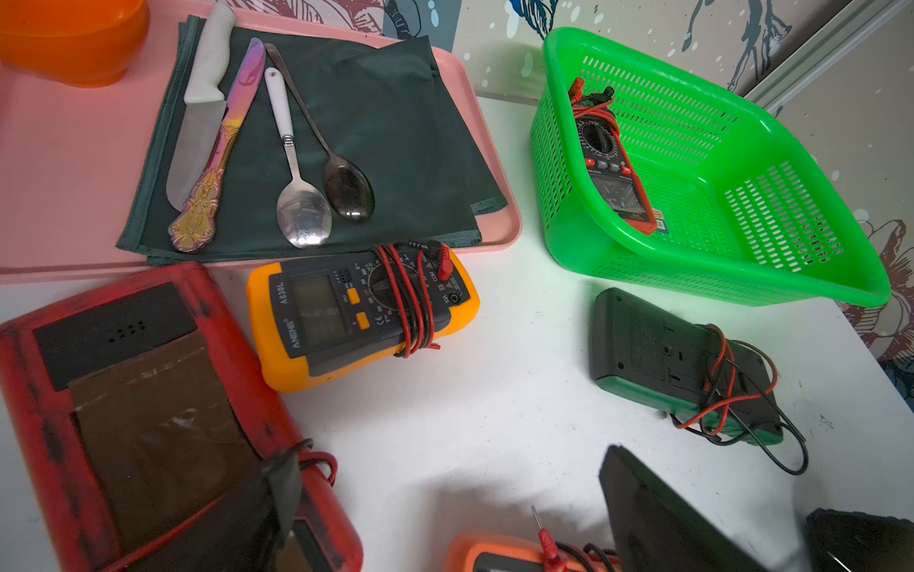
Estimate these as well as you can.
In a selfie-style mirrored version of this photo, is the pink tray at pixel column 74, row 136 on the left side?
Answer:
no
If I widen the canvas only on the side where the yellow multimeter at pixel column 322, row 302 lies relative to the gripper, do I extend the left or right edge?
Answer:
left
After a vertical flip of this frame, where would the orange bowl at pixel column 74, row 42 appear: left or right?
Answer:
left
